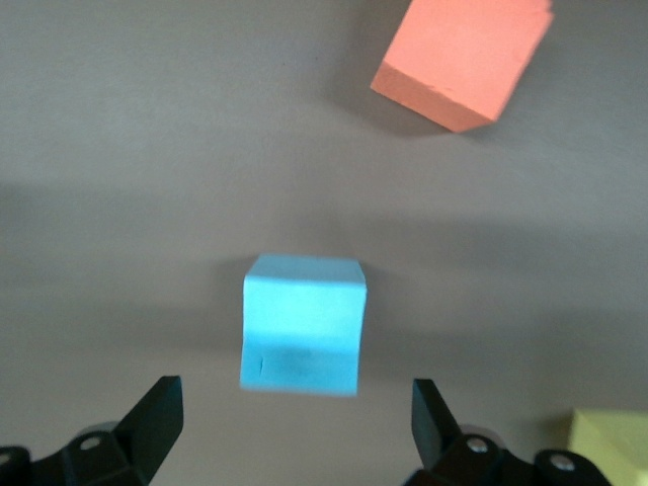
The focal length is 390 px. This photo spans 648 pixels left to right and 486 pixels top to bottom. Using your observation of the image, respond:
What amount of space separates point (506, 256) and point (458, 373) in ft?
0.284

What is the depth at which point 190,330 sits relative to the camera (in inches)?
10.39

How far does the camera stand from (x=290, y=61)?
0.234 meters

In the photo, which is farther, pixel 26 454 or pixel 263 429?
pixel 263 429

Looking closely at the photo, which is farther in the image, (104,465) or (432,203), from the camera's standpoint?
(432,203)

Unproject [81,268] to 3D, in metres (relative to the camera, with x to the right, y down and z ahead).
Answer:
(-0.161, 0.016, 0.256)

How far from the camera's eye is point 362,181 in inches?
9.73

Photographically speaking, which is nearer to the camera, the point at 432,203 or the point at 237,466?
the point at 432,203

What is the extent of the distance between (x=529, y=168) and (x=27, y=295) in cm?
33.8

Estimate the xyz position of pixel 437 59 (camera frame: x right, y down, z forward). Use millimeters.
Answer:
(53, -89, 186)

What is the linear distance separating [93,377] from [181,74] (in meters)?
0.211

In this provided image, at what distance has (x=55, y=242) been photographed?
25.3 centimetres

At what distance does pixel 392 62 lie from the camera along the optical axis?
187 millimetres

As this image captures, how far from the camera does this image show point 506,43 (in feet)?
0.600

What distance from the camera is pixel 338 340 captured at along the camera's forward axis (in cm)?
20.3

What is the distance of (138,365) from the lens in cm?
26.8

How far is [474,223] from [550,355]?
110mm
